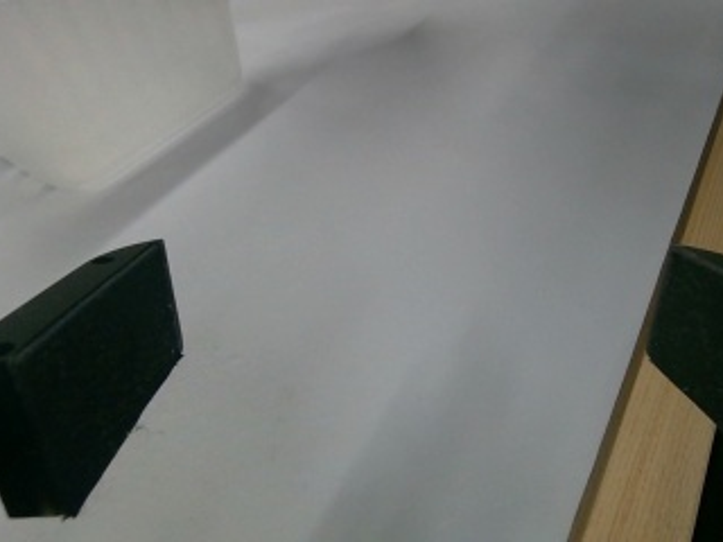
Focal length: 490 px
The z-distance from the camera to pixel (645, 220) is 20.8 centimetres.
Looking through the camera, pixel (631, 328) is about 17.4 centimetres away.
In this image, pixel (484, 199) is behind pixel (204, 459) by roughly 6.4 centimetres.
